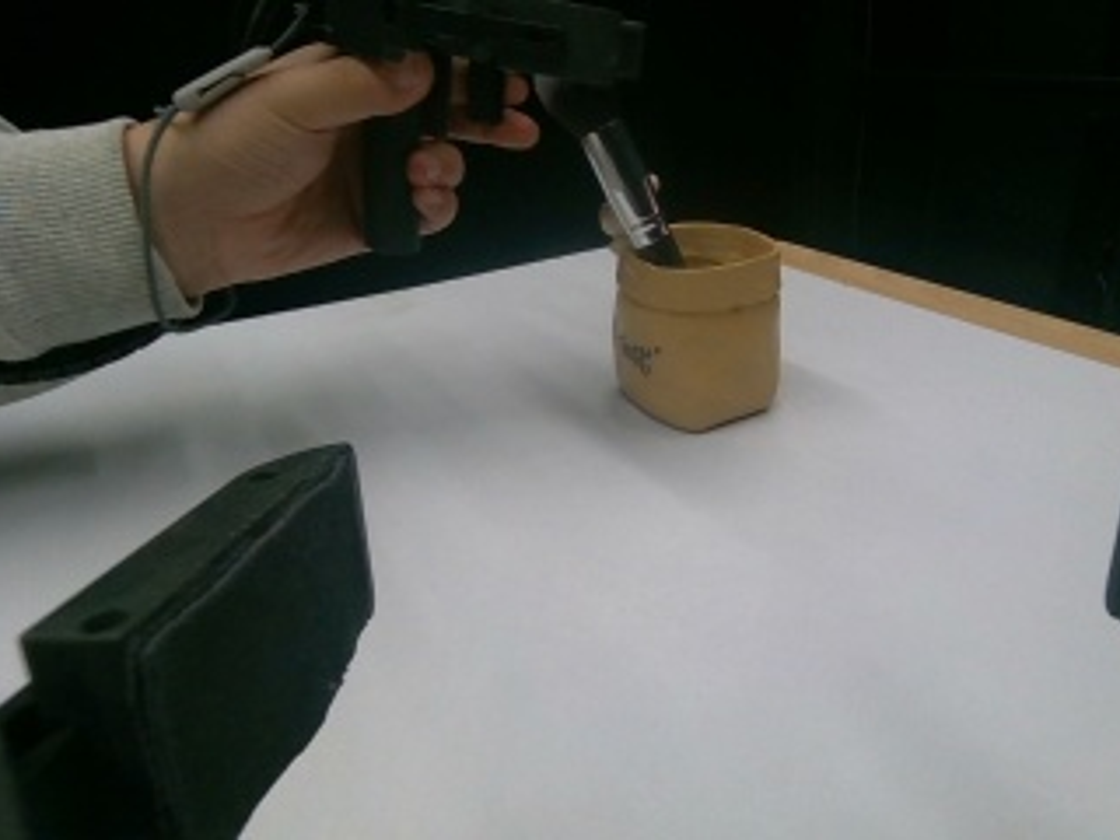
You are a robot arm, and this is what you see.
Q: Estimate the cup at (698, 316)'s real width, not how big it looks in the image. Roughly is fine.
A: It's about 75 mm across.
